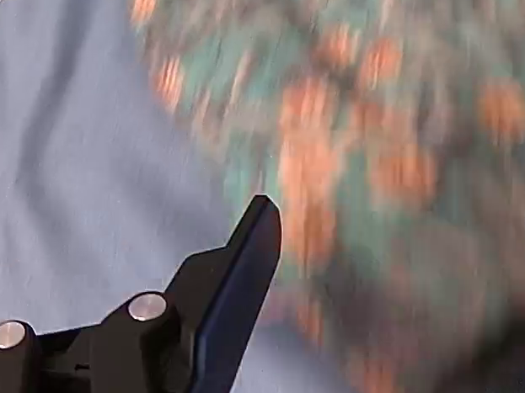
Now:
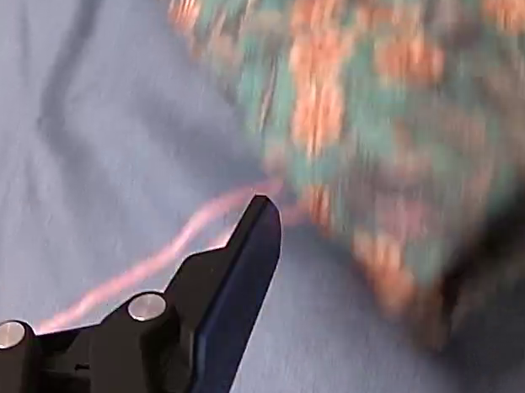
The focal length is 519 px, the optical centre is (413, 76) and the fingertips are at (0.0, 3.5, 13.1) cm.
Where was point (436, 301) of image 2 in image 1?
out of view
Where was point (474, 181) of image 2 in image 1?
[466, 308]
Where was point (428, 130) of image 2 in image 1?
[421, 254]
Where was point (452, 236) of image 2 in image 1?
[444, 362]
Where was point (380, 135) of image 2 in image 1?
[372, 257]
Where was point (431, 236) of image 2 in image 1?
[422, 363]
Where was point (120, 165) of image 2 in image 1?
[103, 229]
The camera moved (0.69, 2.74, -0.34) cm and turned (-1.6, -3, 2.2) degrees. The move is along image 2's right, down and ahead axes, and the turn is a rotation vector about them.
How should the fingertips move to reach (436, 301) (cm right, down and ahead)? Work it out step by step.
Same point in image 1: out of view, so can't triangulate
Depth ≈ 12.8 cm
Right of the camera ≈ 0.6 cm
Down from the camera ≈ 6.0 cm
From the fingertips = (right, down, depth) − fingertips = (0.6, 6.0, 12.8) − (0.0, 3.5, 13.1) = (0.6, 2.5, -0.3) cm
Would closing now pinch that exact spot? no
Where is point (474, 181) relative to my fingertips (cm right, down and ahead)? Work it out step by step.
Same point in image 1: (466, 308)
Lens distortion: too large to triangulate
Depth ≈ 13.0 cm
Right of the camera = (x − centre x) × depth ÷ focal length = (474 − 413) × 13.0 ÷ 519 = 1.5 cm
Down from the camera = (y − centre y) × depth ÷ focal length = (181 − 76) × 13.0 ÷ 519 = 2.6 cm
From the fingertips = (right, down, depth) − fingertips = (1.5, 2.6, 13.0) − (0.0, 3.5, 13.1) = (1.5, -0.9, -0.1) cm
Would closing now pinch that exact spot? yes
